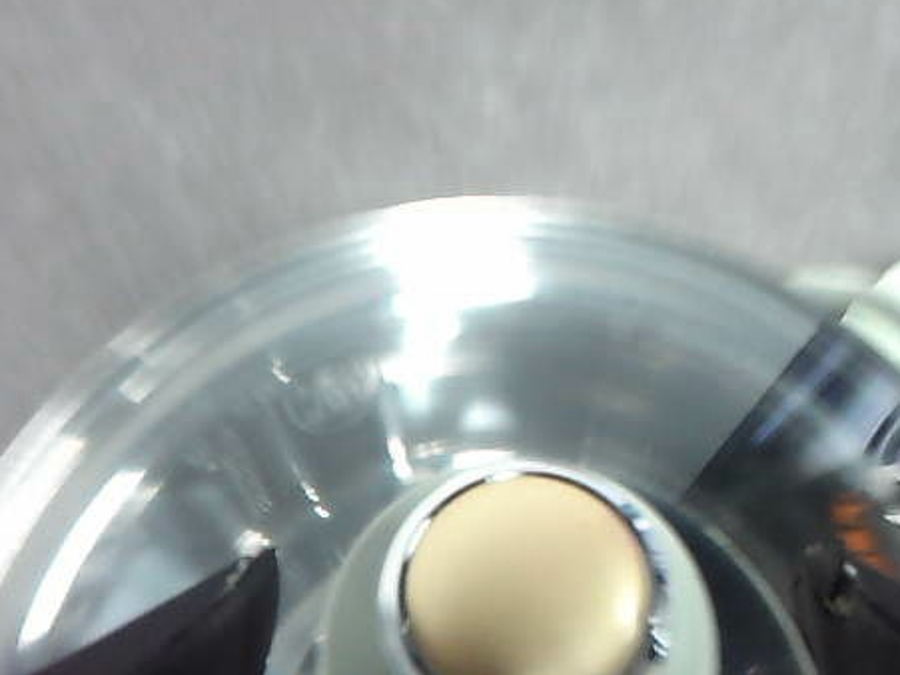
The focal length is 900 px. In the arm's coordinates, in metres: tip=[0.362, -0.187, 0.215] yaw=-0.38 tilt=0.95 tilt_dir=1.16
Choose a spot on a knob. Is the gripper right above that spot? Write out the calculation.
Knob: at (527, 600)
Where the gripper would land: (538, 598)
Error right in the image ≈ -0.002 m
Error up in the image ≈ -0.001 m
Image right, in the arm's axes = (cos(yaw), sin(yaw)) = (cos(-0.38), sin(-0.38)) = (0.929, -0.371)
Image up, in the arm's axes = (-sin(yaw), cos(yaw)) = (0.371, 0.929)
Move = error right · image right + error up · image up = -0.002 · (0.929, -0.371) + (-0.001) · (0.371, 0.929) = (-0.002, 0.000) m
New position = tip + move = (0.362, -0.187) + (-0.002, 0.000) = (0.360, -0.187) m
Distance to move = √((-0.002)² + 0.000²) = 0.002 m
Lined up (within 0.02 m)? 0.002 < 0.02, so yes
